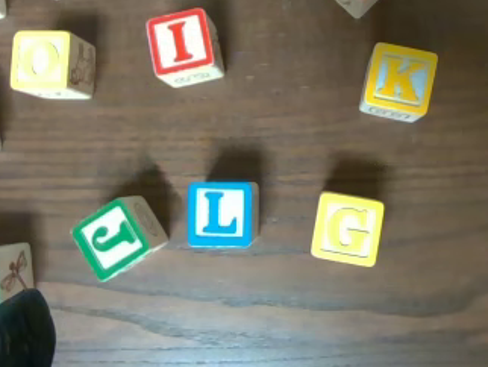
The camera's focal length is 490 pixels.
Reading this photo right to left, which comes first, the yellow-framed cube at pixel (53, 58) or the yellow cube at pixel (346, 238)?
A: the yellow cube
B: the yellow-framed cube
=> A: the yellow cube
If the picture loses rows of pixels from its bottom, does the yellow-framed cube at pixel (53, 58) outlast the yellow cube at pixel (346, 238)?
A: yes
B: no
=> A: yes
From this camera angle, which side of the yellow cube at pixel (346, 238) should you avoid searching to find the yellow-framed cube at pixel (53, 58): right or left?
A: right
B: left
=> A: right
